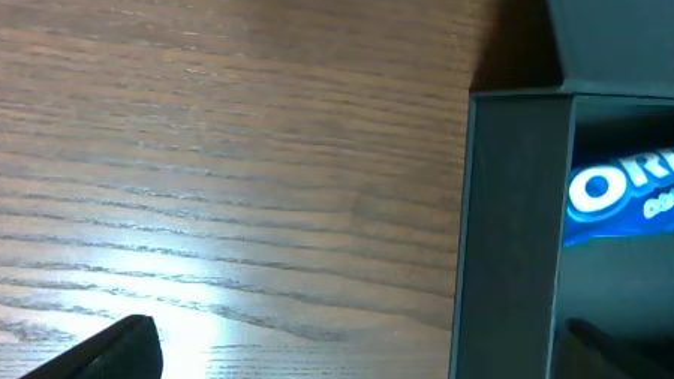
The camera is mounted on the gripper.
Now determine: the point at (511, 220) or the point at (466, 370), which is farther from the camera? The point at (466, 370)
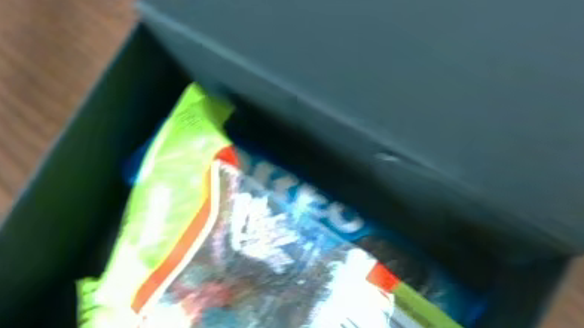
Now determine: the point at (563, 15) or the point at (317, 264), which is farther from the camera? The point at (563, 15)
